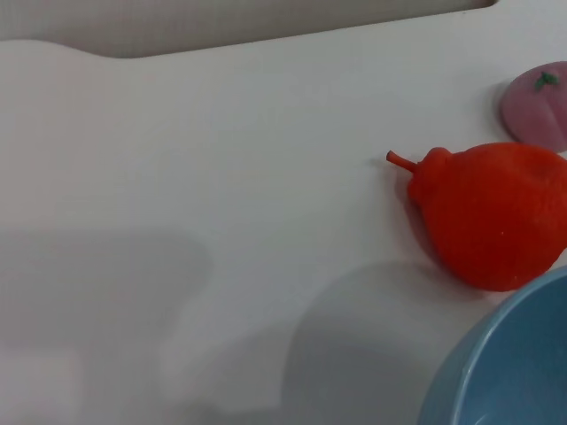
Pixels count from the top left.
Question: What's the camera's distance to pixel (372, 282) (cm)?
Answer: 29.1cm or so.

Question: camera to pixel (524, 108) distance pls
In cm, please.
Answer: Estimated at 36.4cm.

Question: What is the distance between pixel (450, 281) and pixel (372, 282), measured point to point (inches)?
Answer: Looks like 1.9in.

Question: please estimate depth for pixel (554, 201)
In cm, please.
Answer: About 26.7cm from the camera.

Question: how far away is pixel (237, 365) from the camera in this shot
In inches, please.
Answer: About 9.8in.

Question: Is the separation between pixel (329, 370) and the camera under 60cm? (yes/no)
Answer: Yes

